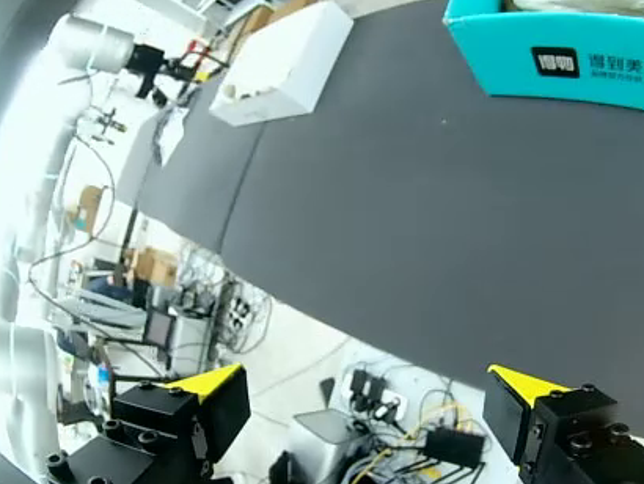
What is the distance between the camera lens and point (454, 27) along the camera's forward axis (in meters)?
0.32

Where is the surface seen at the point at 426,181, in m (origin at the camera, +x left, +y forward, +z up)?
(-0.150, 0.463, 0.089)

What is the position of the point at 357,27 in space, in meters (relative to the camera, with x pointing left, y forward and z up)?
(-0.069, 0.700, 0.532)

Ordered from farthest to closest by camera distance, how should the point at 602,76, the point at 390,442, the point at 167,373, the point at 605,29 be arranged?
the point at 167,373 → the point at 390,442 → the point at 602,76 → the point at 605,29

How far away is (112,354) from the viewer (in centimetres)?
213.9

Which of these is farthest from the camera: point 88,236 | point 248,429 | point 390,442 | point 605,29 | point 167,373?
point 88,236

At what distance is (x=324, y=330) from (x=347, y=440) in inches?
23.24

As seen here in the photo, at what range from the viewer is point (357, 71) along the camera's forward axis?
0.64 meters

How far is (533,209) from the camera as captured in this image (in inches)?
13.59

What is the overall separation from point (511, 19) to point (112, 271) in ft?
15.36

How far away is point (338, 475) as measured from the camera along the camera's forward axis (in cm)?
96.5

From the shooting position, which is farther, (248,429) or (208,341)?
(208,341)

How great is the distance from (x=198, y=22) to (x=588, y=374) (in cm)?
568.9

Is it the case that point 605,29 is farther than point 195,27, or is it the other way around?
point 195,27

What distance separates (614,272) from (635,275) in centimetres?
2.7

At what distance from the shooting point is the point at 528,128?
0.37m

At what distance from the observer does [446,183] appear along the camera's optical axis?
439 millimetres

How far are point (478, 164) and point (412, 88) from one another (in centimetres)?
20.9

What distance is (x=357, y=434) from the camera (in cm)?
104.9

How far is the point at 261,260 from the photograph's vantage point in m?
0.69

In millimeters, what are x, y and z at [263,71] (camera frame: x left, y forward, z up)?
(154, 730, 412)

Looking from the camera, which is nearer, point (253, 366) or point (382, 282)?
point (382, 282)

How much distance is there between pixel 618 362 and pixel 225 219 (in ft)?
2.79
